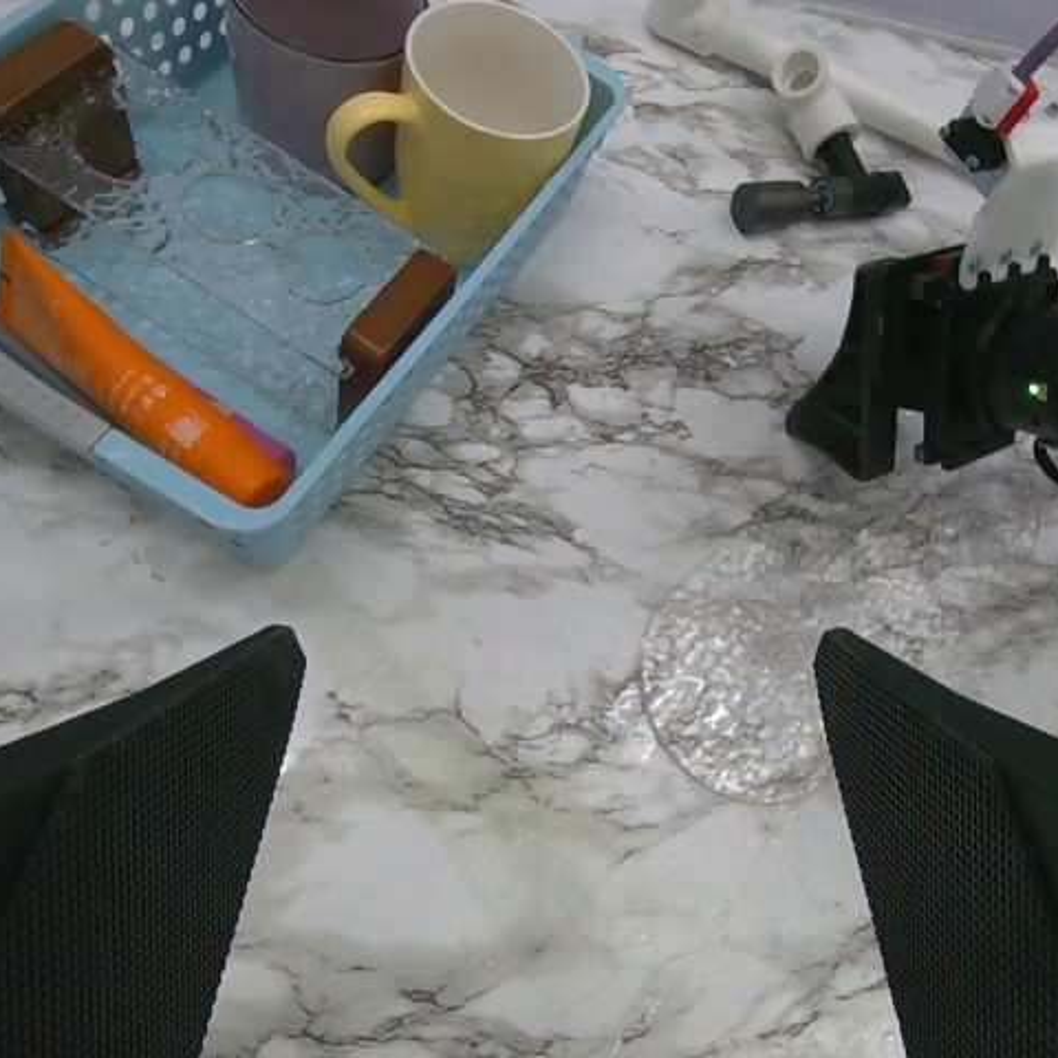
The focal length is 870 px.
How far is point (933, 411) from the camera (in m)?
0.39
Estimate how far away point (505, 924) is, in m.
0.35
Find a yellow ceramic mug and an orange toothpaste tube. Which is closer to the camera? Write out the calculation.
Yellow ceramic mug: at (488, 109), depth ≈ 38.8 cm
Orange toothpaste tube: at (159, 408), depth ≈ 32.6 cm
Comparison: 32.6 < 38.8
Answer: orange toothpaste tube
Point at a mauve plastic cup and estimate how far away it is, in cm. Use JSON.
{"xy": [292, 89], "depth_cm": 38.4}
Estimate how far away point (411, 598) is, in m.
0.39
